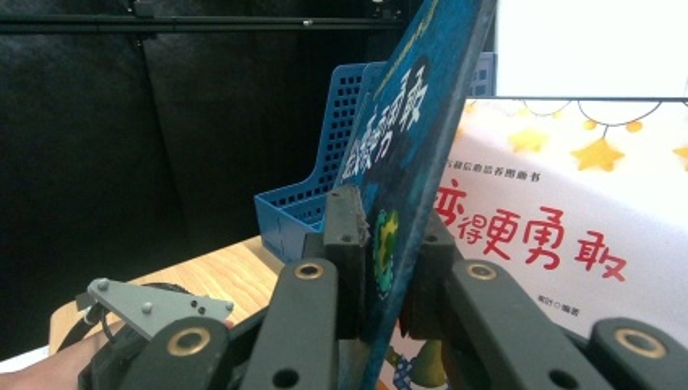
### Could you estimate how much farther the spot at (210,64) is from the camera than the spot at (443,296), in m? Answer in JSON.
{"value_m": 1.081}

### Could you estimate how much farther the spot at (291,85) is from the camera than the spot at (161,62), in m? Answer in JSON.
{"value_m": 0.236}

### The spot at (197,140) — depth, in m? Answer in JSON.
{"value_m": 1.185}

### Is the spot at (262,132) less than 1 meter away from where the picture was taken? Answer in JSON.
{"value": false}

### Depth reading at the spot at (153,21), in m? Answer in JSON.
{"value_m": 1.017}

